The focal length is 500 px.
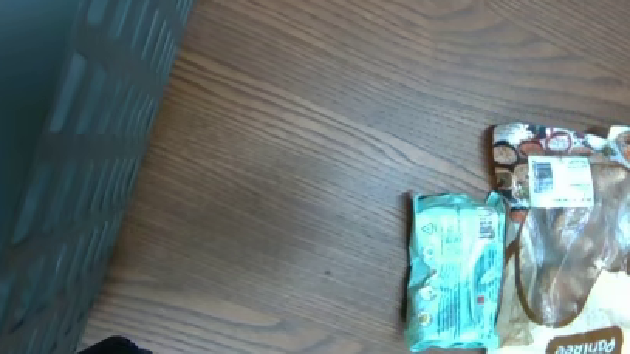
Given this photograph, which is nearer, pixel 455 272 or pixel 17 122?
pixel 17 122

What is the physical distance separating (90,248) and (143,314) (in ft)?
0.393

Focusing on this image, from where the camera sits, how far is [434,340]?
35.9cm

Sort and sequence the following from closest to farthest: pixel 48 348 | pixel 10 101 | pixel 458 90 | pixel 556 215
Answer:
1. pixel 10 101
2. pixel 48 348
3. pixel 556 215
4. pixel 458 90

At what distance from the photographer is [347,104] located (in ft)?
1.265

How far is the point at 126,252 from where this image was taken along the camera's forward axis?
38.1cm

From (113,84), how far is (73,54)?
0.060 m

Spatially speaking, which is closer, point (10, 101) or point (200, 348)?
point (10, 101)

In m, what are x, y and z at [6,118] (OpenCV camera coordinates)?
(-0.081, -0.015, 0.146)

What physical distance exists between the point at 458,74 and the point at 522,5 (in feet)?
0.260

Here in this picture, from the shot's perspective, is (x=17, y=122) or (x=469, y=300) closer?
(x=17, y=122)

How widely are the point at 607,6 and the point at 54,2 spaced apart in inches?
16.24

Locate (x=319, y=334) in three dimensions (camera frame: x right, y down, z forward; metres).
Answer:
(0.005, 0.123, 0.390)

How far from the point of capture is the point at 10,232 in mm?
153

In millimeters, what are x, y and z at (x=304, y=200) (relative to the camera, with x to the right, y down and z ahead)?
(-7, 18, 386)

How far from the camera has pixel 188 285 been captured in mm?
384

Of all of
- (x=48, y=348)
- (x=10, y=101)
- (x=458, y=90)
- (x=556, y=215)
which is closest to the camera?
(x=10, y=101)

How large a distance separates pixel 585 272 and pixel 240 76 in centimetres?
30.6

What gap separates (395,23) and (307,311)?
232 mm

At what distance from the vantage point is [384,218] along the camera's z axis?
390 millimetres

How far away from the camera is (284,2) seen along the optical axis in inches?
15.00

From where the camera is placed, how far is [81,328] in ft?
1.126

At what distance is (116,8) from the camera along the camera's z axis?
18.5 centimetres
